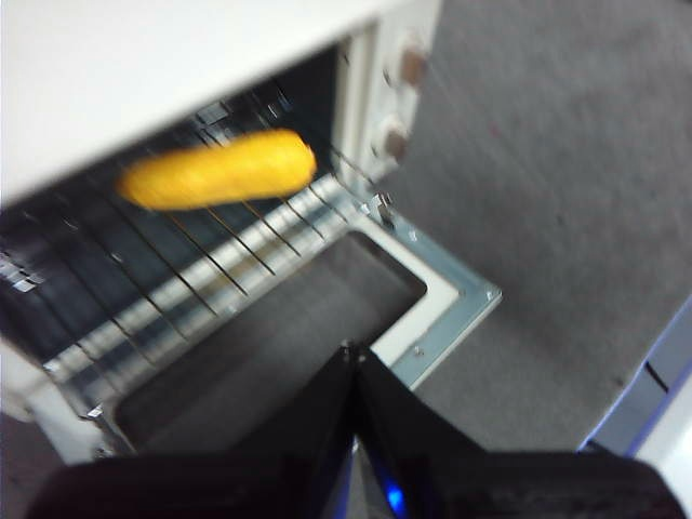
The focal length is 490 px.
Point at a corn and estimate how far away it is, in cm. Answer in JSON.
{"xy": [265, 164], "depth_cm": 33.5}
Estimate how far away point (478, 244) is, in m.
0.45
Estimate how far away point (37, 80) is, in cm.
19.3
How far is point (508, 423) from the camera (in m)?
0.37
